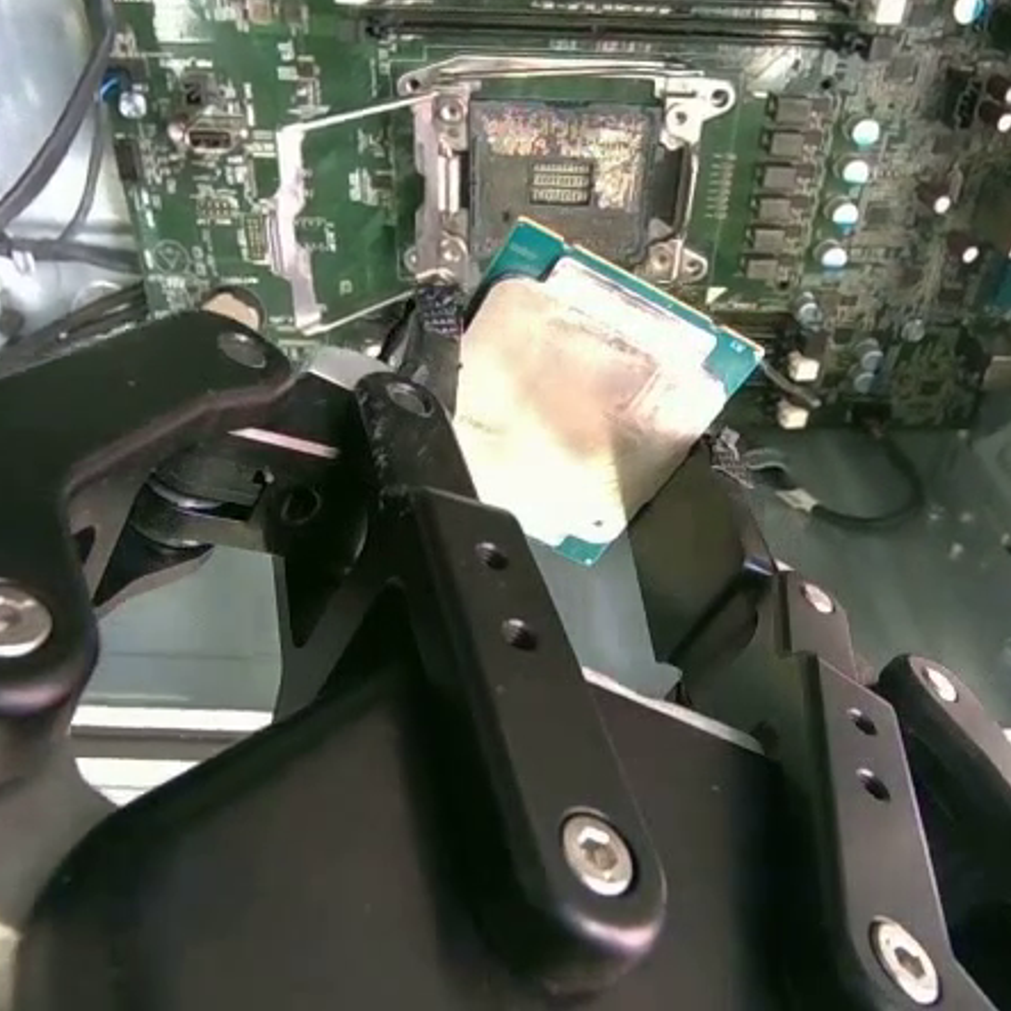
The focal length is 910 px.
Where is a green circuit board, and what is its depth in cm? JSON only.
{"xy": [288, 83], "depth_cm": 27.5}
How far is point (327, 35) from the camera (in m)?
0.267
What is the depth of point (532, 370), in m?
0.140
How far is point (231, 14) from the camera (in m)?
0.265
